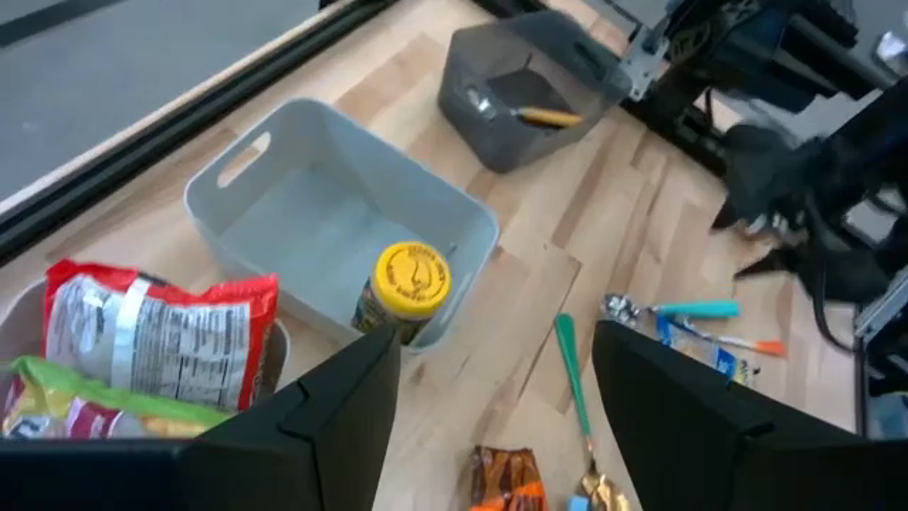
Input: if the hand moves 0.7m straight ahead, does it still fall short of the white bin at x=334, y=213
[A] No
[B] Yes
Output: A
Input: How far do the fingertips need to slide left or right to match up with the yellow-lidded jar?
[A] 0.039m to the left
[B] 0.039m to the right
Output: A
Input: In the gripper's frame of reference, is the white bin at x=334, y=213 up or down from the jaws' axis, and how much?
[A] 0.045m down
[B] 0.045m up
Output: A
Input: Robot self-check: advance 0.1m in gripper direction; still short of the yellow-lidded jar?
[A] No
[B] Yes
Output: B
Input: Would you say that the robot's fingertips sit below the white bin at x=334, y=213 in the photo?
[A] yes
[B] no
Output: A
